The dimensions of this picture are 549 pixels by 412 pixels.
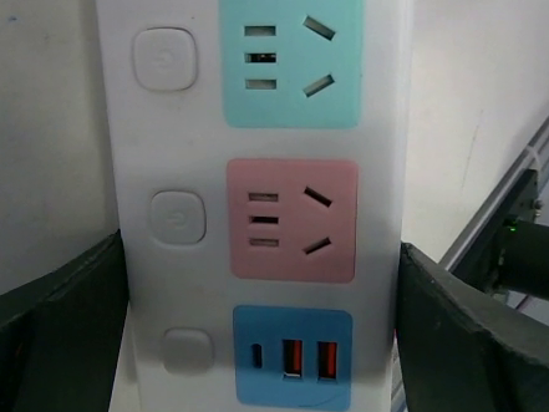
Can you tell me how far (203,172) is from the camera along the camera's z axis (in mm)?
125

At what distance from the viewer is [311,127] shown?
0.117 meters

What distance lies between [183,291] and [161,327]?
14 mm

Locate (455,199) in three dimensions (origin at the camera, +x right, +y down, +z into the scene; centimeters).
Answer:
(13.4, -0.5, 35.7)

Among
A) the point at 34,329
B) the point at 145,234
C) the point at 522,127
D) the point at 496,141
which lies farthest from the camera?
the point at 522,127

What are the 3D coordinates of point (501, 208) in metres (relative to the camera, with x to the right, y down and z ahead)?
(0.199, 0.002, 0.423)

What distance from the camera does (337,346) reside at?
13.4cm

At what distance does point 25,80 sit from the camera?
0.126 m

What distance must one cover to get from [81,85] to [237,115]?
0.163 ft

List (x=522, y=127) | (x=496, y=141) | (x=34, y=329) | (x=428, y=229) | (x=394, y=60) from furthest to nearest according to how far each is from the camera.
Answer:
(x=522, y=127) > (x=496, y=141) > (x=428, y=229) > (x=394, y=60) > (x=34, y=329)

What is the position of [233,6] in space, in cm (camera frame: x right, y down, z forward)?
(-0.9, -4.6, 11.1)

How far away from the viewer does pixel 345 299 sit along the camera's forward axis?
0.129 metres

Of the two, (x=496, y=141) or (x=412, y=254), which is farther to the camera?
(x=496, y=141)

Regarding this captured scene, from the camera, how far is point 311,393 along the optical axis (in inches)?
5.49

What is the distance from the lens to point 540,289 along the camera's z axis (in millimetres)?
398

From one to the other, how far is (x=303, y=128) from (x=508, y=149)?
374 millimetres

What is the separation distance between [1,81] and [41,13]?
0.021 metres

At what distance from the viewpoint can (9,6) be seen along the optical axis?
0.119m

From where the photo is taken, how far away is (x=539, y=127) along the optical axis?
0.495 metres

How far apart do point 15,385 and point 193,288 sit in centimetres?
5.6

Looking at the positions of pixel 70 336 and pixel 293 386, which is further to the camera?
pixel 293 386

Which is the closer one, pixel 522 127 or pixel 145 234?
pixel 145 234

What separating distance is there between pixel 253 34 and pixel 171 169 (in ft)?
0.131
